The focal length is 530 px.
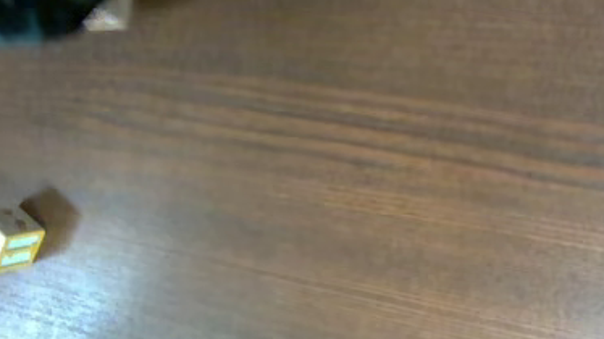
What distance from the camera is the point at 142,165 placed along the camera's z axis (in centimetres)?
32.2

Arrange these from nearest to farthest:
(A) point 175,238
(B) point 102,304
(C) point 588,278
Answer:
(C) point 588,278 → (A) point 175,238 → (B) point 102,304

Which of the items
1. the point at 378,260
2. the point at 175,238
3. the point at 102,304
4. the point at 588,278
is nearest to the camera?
the point at 588,278

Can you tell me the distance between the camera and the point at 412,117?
262mm

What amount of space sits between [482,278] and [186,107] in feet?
0.618

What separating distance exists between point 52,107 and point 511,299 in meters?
0.300

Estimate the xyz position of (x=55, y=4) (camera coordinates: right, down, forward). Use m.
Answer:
(-0.097, -0.065, 0.213)

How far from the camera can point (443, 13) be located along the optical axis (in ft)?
0.841

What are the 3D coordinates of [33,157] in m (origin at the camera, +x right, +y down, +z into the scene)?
(-0.179, -0.008, 0.354)

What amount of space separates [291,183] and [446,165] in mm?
83

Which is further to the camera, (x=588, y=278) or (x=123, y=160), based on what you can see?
(x=123, y=160)

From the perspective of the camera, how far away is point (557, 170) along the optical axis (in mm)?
237

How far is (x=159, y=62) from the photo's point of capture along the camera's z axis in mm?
316

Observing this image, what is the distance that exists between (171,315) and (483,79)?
22.1 centimetres

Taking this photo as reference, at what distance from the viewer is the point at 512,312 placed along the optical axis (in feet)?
0.803

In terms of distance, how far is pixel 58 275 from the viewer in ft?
1.142

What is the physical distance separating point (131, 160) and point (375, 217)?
0.156 metres

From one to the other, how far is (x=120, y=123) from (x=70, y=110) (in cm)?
4.0

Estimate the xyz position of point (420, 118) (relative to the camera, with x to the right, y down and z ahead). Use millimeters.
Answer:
(59, -25, 261)

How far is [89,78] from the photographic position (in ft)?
1.102

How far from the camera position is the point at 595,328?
0.232m

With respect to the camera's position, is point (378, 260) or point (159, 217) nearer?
point (378, 260)

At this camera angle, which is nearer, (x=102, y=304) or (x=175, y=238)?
(x=175, y=238)
